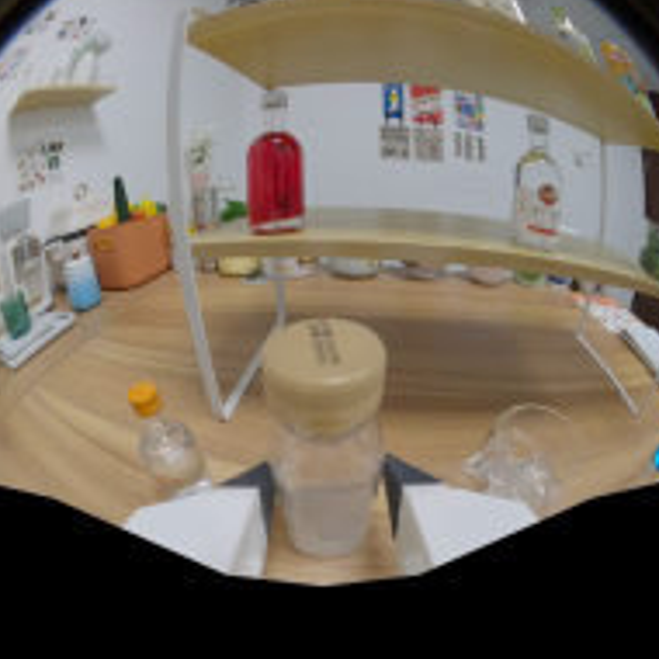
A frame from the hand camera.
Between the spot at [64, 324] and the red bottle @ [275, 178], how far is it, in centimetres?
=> About 51.3 cm
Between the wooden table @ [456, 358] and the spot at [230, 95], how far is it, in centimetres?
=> About 202.7 cm
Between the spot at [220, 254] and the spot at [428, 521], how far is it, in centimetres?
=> About 17.8 cm
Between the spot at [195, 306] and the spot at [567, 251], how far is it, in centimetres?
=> About 28.3 cm
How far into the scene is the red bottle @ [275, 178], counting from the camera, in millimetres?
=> About 168 mm
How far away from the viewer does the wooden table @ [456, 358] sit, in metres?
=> About 0.338 m
